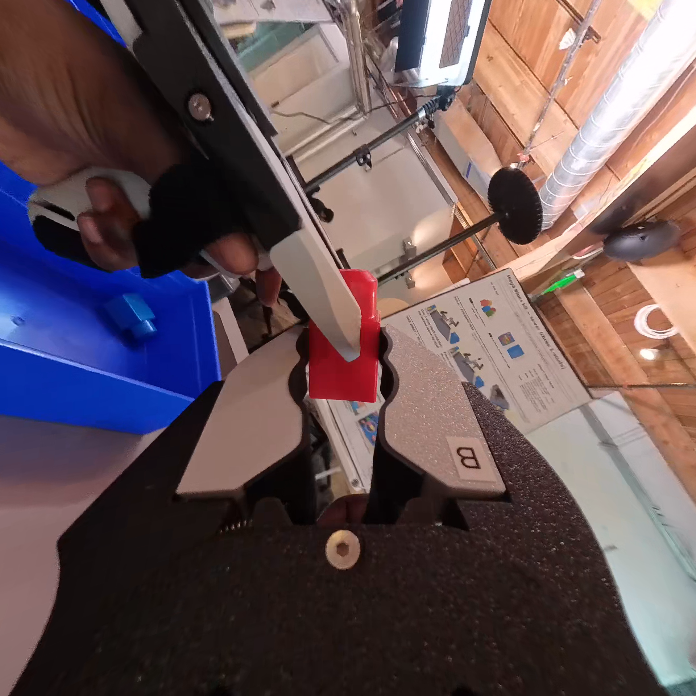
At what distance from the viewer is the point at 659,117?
2.106m

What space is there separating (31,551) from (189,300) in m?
0.301

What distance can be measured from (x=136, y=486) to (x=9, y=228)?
39.9 cm

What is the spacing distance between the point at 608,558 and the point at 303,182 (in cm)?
613.4

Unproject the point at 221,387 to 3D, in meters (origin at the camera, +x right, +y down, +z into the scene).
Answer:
(-0.039, 0.012, 0.090)

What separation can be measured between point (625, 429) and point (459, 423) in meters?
5.328

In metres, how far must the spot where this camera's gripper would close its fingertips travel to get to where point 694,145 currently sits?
2.106

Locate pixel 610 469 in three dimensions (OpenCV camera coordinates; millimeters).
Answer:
(3455, 1597, 3847)

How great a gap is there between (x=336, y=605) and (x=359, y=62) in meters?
6.025

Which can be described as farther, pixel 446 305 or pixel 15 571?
pixel 446 305

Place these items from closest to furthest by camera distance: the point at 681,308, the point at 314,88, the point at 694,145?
1. the point at 694,145
2. the point at 681,308
3. the point at 314,88

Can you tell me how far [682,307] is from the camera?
2359mm

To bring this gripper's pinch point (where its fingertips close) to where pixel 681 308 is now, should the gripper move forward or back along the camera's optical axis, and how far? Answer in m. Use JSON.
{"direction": "forward", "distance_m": 2.214}

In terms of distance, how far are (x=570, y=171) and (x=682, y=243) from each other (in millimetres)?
1273

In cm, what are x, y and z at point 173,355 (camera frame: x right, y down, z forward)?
(-23.3, 1.0, 39.0)

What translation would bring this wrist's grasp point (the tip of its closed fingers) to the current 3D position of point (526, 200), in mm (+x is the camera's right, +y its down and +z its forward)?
(859, -697, 1255)

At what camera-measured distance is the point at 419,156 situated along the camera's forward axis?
491.8cm

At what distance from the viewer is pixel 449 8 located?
0.501 metres

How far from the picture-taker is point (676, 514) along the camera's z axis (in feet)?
11.693

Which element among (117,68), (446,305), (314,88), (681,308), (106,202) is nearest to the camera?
(117,68)

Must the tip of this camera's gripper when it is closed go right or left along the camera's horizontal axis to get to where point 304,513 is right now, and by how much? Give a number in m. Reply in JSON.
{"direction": "left", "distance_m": 0.033}

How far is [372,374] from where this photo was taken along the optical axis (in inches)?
5.03

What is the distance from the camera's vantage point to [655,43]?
50.98 inches

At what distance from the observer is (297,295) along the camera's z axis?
104mm

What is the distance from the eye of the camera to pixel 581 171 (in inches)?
78.07

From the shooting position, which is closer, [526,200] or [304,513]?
[304,513]

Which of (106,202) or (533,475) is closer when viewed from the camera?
(533,475)
